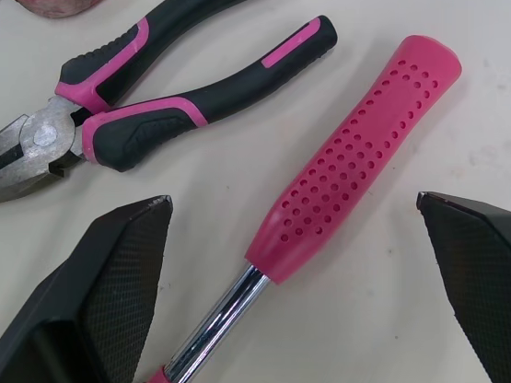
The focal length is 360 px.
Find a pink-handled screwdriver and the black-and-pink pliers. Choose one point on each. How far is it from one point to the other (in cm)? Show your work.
Pink-handled screwdriver: at (423, 68), depth ≈ 12.3 cm
Black-and-pink pliers: at (77, 128), depth ≈ 13.2 cm
Difference across the image ≈ 12.5 cm
Depth difference = 13.2 - 12.3 = 0.9 cm
Total distance = sqrt(difference across the image^2 + depth difference^2) = sqrt(12.5^2 + 0.9^2) = 12.5 cm
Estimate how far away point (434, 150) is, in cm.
13.6
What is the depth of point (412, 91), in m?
0.12
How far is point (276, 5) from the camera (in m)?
0.15
